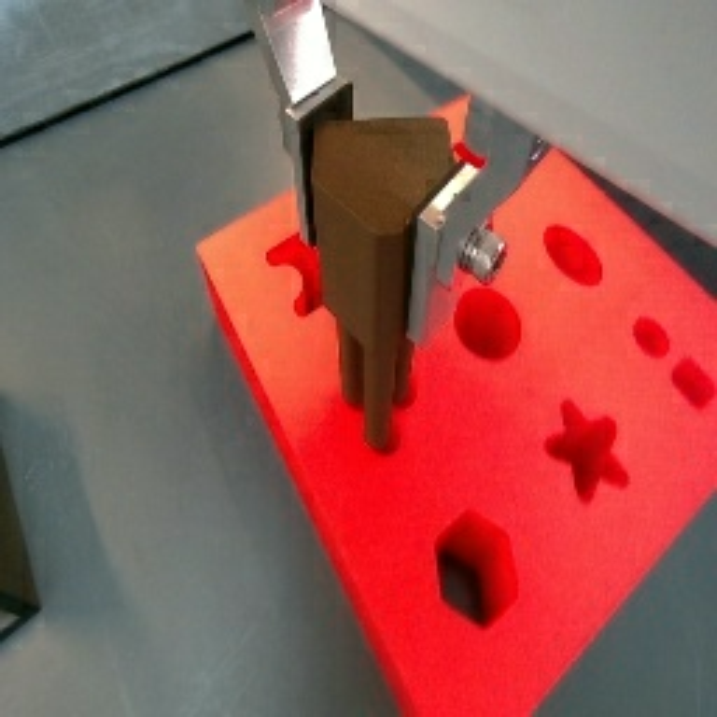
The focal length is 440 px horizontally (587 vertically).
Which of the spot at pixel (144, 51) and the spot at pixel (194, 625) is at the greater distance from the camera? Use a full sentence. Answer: Between the spot at pixel (144, 51) and the spot at pixel (194, 625), the one lying at greater depth is the spot at pixel (144, 51).
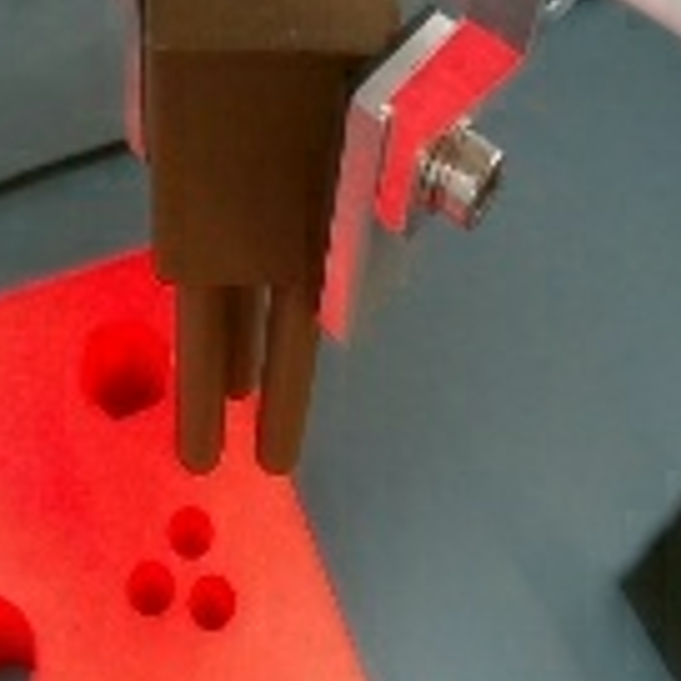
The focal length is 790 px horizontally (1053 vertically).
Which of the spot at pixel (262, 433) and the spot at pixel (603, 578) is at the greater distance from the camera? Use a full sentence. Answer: Between the spot at pixel (262, 433) and the spot at pixel (603, 578), the one lying at greater depth is the spot at pixel (603, 578).
